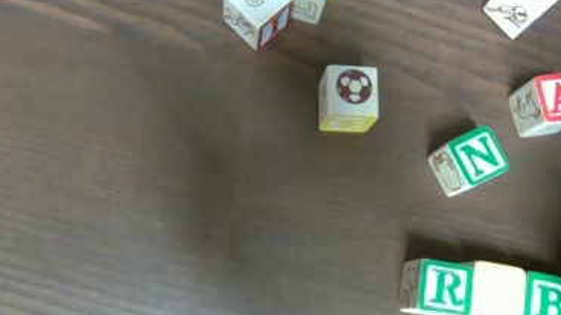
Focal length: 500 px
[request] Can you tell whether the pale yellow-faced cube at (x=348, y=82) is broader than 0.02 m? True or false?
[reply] true
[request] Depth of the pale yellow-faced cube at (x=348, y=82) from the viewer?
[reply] around 0.283 m
